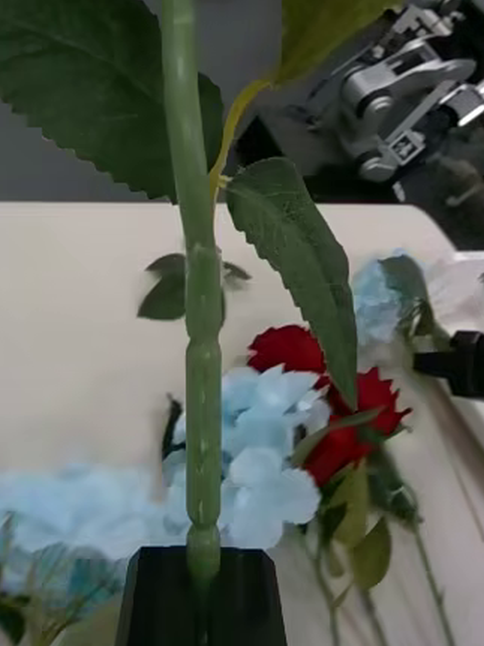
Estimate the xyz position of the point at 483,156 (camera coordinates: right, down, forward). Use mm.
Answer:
(1752, -1218, 4279)

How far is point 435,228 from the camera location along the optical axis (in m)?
1.109

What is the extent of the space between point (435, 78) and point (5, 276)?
6.488ft

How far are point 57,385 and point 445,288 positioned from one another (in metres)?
0.562

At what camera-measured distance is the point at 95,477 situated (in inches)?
12.38

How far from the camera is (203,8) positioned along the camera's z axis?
10.746ft

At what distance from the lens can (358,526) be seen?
0.479m

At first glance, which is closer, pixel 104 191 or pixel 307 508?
pixel 307 508

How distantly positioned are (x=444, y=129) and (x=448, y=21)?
1.779 ft

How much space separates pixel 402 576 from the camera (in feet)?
1.818

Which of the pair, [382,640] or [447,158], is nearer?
[382,640]

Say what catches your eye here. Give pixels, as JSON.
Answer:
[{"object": "rose", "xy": [186, 240]}]

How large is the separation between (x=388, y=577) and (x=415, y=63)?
75.93 inches

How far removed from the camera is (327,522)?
1.493 feet

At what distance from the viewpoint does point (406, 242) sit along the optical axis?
3.266 feet

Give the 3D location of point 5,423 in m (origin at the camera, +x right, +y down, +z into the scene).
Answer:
(-0.166, 0.070, 0.409)

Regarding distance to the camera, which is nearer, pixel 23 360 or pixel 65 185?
pixel 23 360

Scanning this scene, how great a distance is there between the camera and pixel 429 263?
1002mm
